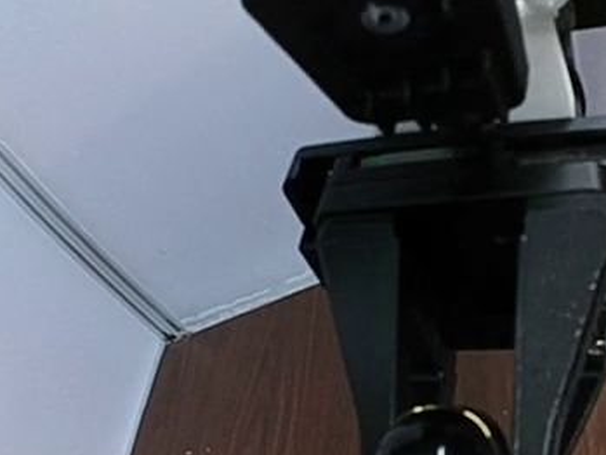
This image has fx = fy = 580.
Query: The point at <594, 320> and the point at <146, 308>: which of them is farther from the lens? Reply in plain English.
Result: I think the point at <146, 308>.
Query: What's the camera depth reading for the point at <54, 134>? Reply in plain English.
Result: I'd say 75.8 cm.
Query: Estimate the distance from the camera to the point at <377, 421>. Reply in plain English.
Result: Roughly 11.2 cm from the viewpoint.
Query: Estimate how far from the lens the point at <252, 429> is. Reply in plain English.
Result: About 63.8 cm.
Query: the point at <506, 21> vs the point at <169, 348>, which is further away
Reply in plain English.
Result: My answer is the point at <169, 348>.
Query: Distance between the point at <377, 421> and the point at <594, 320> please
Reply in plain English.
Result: It's about 4.9 cm.
